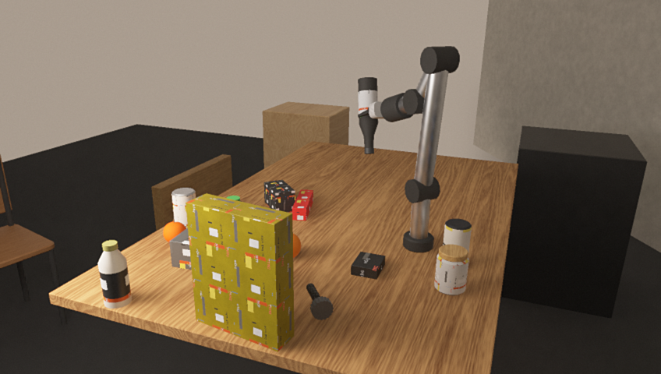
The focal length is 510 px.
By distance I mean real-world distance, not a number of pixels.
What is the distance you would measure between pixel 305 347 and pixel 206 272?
0.819 ft

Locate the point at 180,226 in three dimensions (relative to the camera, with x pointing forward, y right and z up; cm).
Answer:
(142.1, -41.9, -11.0)

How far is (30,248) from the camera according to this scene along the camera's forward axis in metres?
2.44

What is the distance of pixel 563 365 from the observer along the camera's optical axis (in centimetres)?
237.8

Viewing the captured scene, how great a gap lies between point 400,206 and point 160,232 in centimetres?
77.9

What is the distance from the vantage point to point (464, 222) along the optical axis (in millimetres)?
1298

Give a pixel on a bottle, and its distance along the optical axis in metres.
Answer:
(365, 121), 1.545 metres

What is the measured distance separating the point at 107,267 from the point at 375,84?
0.91 metres

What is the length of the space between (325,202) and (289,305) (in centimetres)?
77.4

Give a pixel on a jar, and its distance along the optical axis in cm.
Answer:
(451, 269), 116.8 cm

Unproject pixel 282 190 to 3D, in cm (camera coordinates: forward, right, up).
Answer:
(164.8, -15.5, -1.1)

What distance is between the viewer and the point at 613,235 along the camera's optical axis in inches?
102.72

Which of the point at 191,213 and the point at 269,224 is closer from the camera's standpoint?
the point at 269,224

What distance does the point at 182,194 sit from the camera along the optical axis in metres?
1.47

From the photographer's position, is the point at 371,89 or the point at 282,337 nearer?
the point at 282,337

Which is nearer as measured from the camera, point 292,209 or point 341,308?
point 341,308

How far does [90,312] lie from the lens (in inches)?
45.36

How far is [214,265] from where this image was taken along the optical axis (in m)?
1.01

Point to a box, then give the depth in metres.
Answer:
(368, 265), 1.274 metres

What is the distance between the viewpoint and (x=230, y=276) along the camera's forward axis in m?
1.00
